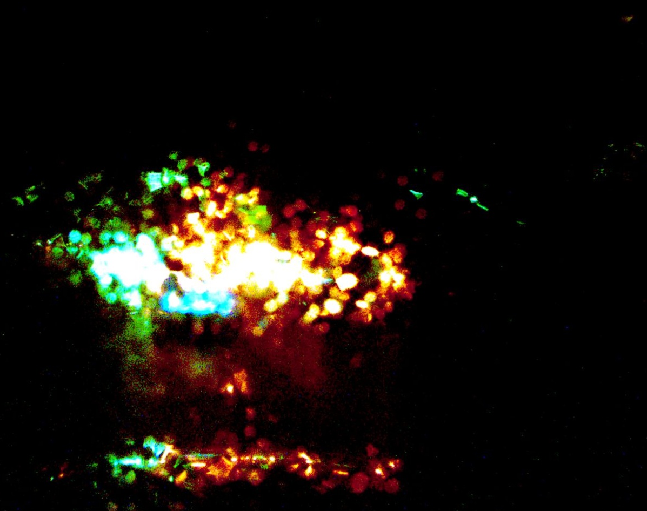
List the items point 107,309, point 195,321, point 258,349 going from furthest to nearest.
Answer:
1. point 107,309
2. point 195,321
3. point 258,349

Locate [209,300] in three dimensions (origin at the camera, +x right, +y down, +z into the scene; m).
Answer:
(-2.07, 0.82, 9.49)

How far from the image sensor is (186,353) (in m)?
7.54

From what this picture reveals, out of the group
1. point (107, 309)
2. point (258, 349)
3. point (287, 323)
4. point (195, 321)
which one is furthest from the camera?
point (107, 309)

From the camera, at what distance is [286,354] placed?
306 inches

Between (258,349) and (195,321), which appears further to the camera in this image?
(195,321)

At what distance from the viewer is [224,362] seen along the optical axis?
9.43 m

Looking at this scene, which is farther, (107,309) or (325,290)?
(107,309)

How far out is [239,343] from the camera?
941 centimetres

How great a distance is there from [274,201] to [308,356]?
160 feet

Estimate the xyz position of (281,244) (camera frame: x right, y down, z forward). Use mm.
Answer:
(-4380, -1148, 55746)

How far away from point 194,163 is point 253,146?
2680 cm

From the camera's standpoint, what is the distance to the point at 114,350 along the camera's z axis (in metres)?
7.65

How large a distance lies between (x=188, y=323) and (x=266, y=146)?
154ft

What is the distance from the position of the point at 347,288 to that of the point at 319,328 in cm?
103

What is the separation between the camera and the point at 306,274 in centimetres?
1105

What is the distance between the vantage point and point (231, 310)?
9.58 metres

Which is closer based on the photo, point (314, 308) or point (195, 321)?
point (195, 321)

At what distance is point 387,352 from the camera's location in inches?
316

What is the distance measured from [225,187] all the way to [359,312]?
4560 cm

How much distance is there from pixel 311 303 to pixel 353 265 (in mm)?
1174

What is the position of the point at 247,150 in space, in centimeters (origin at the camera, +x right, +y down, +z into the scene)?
(-789, -1079, 5436)

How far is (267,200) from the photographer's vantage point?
55450 mm
